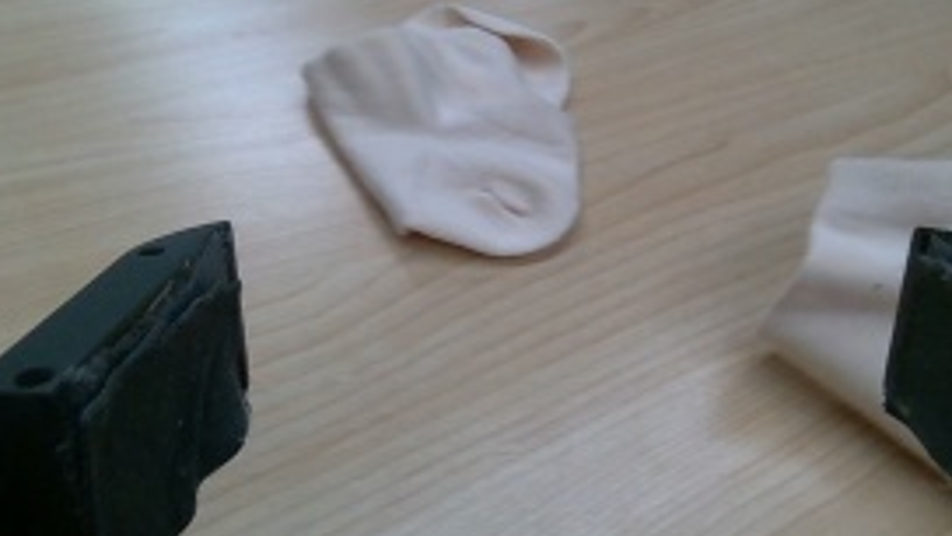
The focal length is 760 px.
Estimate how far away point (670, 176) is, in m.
0.266
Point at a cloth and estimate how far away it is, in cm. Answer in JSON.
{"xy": [442, 92], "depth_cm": 26.9}
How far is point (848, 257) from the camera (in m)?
0.186
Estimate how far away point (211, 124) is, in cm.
26.3
